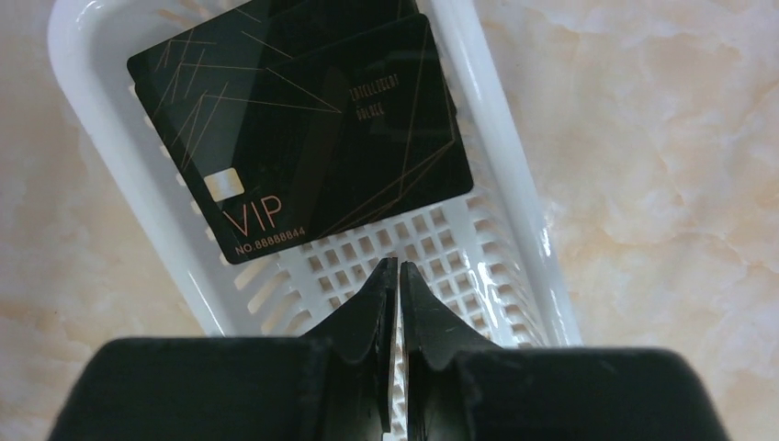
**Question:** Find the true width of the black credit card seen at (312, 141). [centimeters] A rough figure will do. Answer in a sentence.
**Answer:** A grasp on the black credit card seen at (312, 141) requires a jaw opening of about 6 cm.

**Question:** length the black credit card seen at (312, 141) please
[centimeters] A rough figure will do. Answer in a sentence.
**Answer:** Along its longest axis, the black credit card seen at (312, 141) measures 9 cm.

